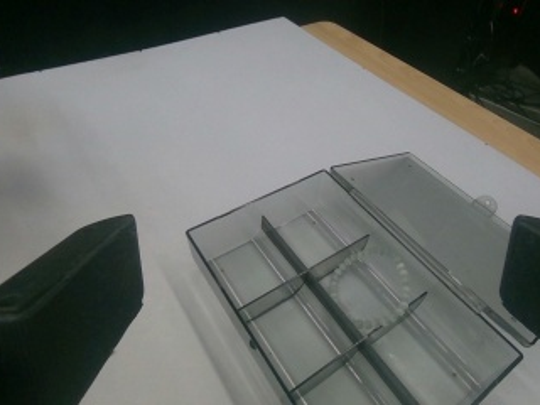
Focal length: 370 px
What's the camera's distance to the box at pixel [353, 292]?
26.9 centimetres.

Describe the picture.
An open, clear grey plastic box with dividers and a pale beaded loop inside sits on a white surface, with two dark gripper fingers at the sides.

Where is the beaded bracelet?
The beaded bracelet is in a compartment of the clear plastic box.

Of the spot at pixel [365, 105] and the spot at pixel [512, 91], which lies nearer to the camera?
The spot at pixel [365, 105].

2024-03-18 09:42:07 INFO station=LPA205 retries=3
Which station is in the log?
The station in the log is LPA205.

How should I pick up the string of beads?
Pinch it gently and lift straight up.

